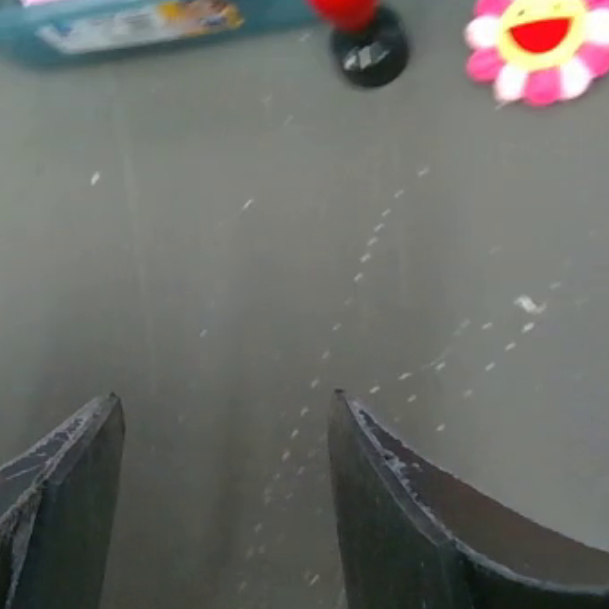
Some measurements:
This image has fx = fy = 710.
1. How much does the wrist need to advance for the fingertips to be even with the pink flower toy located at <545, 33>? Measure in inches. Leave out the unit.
9.4
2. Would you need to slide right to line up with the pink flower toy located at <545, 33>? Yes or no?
Yes
